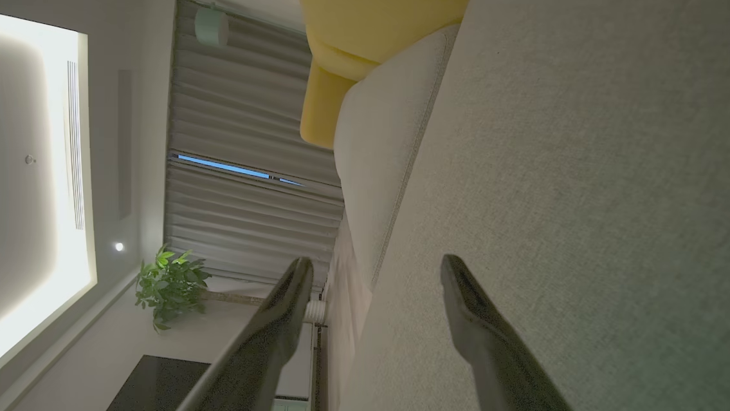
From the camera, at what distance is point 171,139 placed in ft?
11.661

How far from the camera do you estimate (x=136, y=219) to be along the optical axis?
363.1 cm

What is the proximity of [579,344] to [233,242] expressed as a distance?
4217 millimetres

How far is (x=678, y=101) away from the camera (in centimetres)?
11.8

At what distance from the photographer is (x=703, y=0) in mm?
118

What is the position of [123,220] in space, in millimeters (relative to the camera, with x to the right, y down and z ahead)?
(-2595, 162, 3407)

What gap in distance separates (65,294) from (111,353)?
64.5cm

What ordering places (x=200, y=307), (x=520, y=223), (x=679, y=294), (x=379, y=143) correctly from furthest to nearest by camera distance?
(x=200, y=307), (x=379, y=143), (x=520, y=223), (x=679, y=294)

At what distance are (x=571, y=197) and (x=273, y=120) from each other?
3728 millimetres

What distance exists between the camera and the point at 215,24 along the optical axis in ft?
9.262

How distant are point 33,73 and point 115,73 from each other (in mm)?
940

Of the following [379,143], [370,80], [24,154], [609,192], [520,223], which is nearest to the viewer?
[609,192]

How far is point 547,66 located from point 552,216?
0.097 meters

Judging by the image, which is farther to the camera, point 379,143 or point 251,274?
point 251,274

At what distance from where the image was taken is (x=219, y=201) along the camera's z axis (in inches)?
149.43

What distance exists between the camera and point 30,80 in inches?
80.59

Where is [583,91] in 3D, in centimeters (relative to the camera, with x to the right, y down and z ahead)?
(11.2, -5.8, 16.4)

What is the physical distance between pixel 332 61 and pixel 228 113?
2107 mm

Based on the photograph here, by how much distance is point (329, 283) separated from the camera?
3.723 m

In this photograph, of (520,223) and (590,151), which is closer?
(590,151)

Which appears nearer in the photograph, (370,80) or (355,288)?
(370,80)

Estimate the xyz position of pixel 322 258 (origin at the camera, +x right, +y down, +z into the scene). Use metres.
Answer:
(-0.555, 0.695, 4.104)

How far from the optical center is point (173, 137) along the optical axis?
11.643ft
